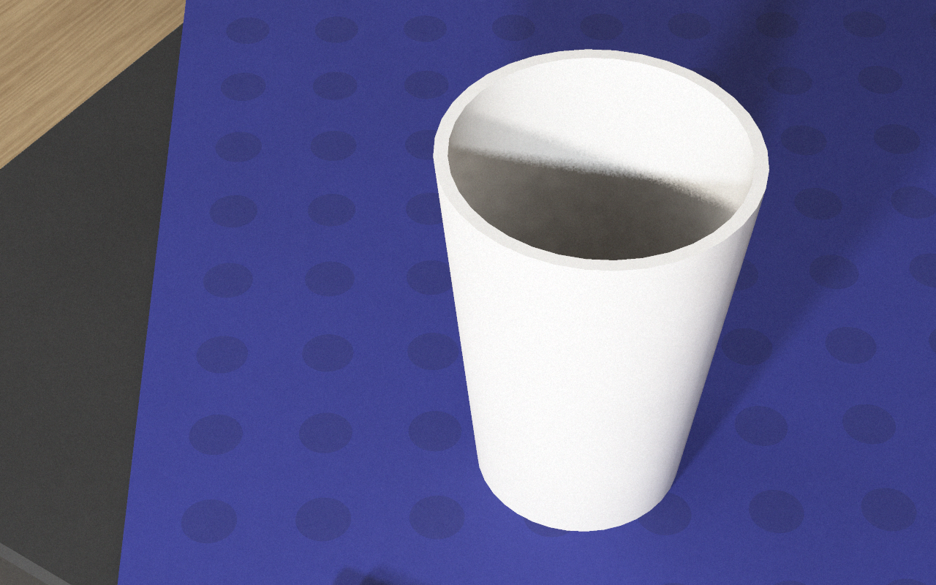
**What's the camera's distance to the cup at [585, 330] in inches? Format: JSON**
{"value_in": 15.8}

**What's the camera's distance to the surface at [633, 174] in inches? Format: JSON**
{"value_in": 17.7}

**What's the camera's distance to the surface at [857, 1] in inches? Format: JSON**
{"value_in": 23.9}

**What's the camera's distance to the surface at [608, 440] in inches? Format: JSON**
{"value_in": 17.0}

**What's the camera's distance to the surface at [866, 242] in inches? Format: JSON**
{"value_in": 20.9}

**What's the camera's distance to the surface at [459, 381] in inches? Format: JSON**
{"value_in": 19.4}

